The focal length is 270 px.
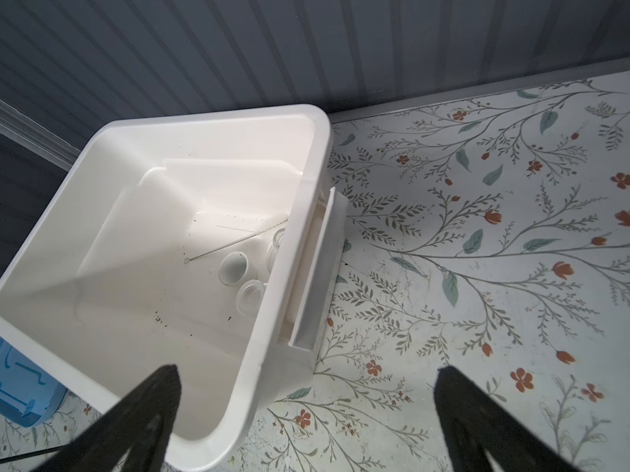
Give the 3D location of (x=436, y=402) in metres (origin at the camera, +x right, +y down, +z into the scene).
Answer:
(0.044, 0.057, 0.100)

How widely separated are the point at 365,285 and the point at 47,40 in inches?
24.31

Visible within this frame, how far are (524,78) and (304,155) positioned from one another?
1.087ft

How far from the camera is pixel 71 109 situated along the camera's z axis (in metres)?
0.551

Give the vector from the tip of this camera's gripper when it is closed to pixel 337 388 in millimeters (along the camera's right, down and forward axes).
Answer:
(27, 103, 190)

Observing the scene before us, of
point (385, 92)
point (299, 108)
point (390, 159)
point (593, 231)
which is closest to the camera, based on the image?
point (299, 108)

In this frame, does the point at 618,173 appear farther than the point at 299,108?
Yes

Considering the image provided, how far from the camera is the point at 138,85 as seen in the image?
1.551 feet

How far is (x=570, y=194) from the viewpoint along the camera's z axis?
0.281 m

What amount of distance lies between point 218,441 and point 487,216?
0.314m

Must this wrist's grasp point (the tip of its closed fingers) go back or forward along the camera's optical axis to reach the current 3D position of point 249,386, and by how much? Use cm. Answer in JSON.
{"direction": "forward", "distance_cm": 4.7}

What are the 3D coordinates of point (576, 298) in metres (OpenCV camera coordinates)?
(0.237, 0.053, 0.248)

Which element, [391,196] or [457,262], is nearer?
[457,262]

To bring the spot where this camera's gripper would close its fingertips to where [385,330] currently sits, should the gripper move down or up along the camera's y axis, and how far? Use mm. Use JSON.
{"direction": "down", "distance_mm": 47}

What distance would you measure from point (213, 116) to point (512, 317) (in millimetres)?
336

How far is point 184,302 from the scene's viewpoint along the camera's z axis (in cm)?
39.4

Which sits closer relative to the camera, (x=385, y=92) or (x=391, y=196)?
(x=391, y=196)

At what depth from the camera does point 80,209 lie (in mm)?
306

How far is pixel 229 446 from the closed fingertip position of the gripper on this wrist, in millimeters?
75

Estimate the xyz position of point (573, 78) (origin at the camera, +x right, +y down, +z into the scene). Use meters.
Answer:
(0.314, -0.179, 0.326)

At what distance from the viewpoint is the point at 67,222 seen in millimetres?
293

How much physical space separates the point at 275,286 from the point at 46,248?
29.0cm

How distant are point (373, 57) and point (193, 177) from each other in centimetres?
29.9

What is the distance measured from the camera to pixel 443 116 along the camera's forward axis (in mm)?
368

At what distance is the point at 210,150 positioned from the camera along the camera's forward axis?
0.286 m

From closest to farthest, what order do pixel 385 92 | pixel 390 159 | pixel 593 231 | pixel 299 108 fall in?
pixel 299 108
pixel 593 231
pixel 390 159
pixel 385 92

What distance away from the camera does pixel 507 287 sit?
269 mm
